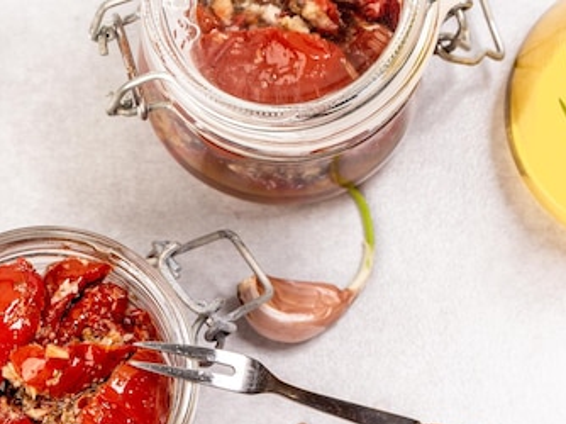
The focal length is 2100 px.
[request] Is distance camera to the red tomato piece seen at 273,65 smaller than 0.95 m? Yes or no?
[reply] yes
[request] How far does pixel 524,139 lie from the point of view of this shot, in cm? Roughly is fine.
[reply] Around 63 cm.
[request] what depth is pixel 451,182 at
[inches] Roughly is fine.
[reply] It's 25 in away.
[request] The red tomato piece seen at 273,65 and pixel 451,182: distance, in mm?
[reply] Looks like 104 mm.
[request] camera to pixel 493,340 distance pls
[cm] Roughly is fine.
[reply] Looks like 64 cm.
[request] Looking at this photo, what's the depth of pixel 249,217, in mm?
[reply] I'd estimate 644 mm.
